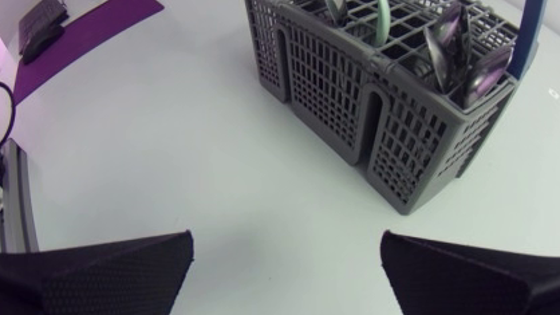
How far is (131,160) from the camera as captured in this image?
0.284 meters

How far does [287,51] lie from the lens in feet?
0.775

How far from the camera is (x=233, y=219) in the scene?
0.237 m

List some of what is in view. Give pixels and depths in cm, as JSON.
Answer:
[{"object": "basket", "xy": [383, 70], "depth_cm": 15.1}]

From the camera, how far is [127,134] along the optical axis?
30.6 centimetres

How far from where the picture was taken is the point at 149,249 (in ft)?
0.266

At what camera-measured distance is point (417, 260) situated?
0.277 feet

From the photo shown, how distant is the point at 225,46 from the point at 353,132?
0.240 meters

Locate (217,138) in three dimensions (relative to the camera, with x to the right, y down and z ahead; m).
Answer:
(-0.060, -0.018, 0.288)

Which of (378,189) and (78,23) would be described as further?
(78,23)

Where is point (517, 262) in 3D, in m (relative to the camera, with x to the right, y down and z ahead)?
(0.055, 0.024, 0.052)

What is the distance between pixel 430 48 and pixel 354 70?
0.066 m

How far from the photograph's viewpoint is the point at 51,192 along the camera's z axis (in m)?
0.271

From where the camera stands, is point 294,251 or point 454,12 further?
point 294,251

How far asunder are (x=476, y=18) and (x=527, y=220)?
181mm

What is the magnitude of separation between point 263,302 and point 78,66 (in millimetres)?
475

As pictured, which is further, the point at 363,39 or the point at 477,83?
the point at 363,39

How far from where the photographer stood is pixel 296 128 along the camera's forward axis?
28.6cm
